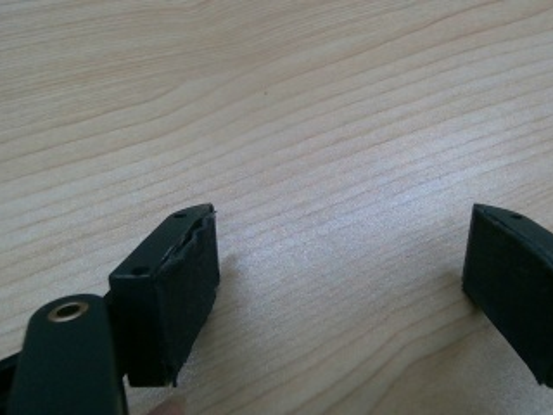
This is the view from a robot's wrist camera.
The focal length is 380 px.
Quick one: depth of point (109,156)? Answer: 5 inches.
Quick check: how far is point (237,140) from point (479,265)? Answer: 3 inches.
For my depth test, please say which of point (479,265) and point (365,236) is the farther object. Answer: Point (365,236).
How much extra distance from the camera does point (54,161) have compared with point (325,293)? Answer: 1 inch.
What's the z-distance of point (151,320) from the camera? Answer: 3 inches.
How long would a straight line from point (54,161) to point (325,293) be? Answer: 4 inches.
